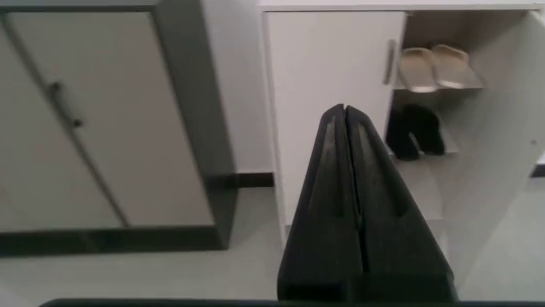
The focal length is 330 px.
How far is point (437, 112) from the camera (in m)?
0.976
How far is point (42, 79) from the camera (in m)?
0.627
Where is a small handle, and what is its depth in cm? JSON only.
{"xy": [55, 89], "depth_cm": 64.0}
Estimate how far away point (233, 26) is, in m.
0.837
